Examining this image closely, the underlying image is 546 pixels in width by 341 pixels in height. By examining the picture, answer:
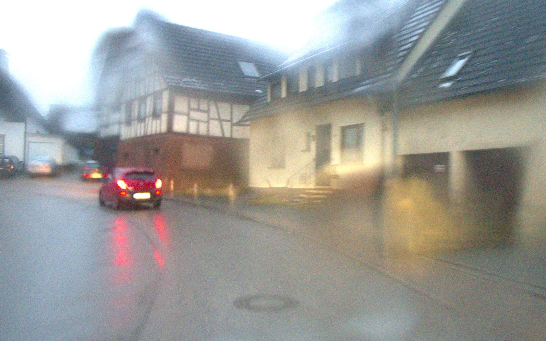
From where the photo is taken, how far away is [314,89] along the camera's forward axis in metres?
21.1

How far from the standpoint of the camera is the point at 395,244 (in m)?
10.1

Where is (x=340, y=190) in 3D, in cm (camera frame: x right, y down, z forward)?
(245, 70, 1903)

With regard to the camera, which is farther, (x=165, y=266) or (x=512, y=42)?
(x=512, y=42)

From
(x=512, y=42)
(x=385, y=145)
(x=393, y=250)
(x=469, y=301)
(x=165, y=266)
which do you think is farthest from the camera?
(x=385, y=145)

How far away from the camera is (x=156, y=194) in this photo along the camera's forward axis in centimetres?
1804

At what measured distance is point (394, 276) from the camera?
24.9ft

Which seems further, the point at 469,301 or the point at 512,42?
the point at 512,42

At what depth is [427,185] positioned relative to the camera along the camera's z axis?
15.4 meters

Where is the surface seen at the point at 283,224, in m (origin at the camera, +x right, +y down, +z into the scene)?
(0.29, 1.39, 14.09)

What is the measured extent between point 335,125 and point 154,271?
1237cm

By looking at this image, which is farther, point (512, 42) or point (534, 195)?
point (512, 42)

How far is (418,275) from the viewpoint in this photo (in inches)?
296

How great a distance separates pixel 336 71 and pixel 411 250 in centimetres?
1105

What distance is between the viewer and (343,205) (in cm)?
1908

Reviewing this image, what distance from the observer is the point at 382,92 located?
16961 mm

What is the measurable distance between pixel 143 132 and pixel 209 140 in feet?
13.3

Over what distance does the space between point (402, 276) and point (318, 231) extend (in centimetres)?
544

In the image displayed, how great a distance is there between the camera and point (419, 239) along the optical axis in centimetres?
975

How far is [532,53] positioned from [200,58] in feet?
63.4

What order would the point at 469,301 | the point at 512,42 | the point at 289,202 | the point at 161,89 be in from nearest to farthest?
the point at 469,301 → the point at 512,42 → the point at 289,202 → the point at 161,89

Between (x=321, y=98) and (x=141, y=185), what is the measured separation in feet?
23.9

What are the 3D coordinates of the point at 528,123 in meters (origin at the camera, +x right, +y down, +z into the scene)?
(5.97, -1.05, 12.06)
